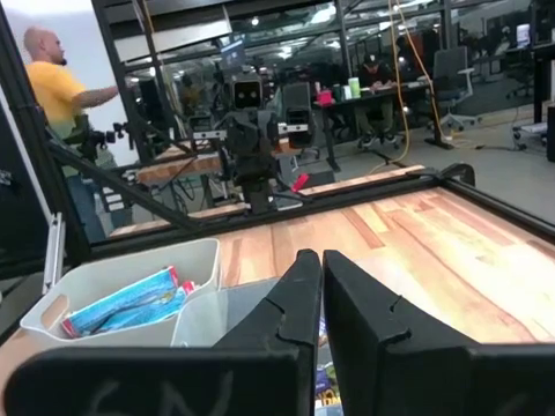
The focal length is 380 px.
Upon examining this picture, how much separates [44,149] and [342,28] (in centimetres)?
445.8

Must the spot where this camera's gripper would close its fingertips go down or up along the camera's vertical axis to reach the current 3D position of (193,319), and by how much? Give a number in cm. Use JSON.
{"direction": "down", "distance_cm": 8.4}

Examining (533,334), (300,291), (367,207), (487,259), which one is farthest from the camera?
(367,207)

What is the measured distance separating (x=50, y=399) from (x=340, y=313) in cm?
6.0

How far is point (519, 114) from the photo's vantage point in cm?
455.2

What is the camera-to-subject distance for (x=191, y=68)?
4.623 metres

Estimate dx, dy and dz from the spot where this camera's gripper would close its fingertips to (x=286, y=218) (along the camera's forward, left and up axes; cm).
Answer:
(63.9, -0.3, -0.4)

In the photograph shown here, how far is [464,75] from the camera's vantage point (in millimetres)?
4688

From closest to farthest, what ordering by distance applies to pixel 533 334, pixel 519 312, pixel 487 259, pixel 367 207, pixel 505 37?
pixel 533 334, pixel 519 312, pixel 487 259, pixel 367 207, pixel 505 37

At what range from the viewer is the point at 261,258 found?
600 millimetres

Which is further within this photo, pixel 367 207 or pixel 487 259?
pixel 367 207

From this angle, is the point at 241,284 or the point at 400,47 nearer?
the point at 241,284

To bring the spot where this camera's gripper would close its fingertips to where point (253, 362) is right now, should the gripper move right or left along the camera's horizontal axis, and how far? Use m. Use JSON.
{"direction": "left", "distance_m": 0.017}

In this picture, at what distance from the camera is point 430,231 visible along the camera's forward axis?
22.31 inches

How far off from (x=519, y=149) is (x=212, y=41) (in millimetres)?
3949

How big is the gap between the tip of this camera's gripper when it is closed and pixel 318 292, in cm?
3.1

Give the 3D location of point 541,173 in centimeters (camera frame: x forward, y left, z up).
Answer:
(303.1, -219.7, 28.3)

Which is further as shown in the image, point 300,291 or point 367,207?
point 367,207

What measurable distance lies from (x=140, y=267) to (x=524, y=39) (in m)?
4.608

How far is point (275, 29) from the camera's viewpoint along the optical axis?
4.640m

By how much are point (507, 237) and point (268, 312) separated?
0.536m

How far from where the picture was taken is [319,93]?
167.22 inches

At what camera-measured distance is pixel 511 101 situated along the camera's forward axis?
15.139 feet

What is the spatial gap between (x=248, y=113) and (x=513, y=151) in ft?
13.314

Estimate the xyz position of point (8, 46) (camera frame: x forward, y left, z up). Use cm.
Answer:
(63.6, 44.6, 26.8)

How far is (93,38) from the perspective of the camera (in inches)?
112.25

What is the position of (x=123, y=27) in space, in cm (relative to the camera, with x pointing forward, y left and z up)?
(486.0, 197.6, 231.9)
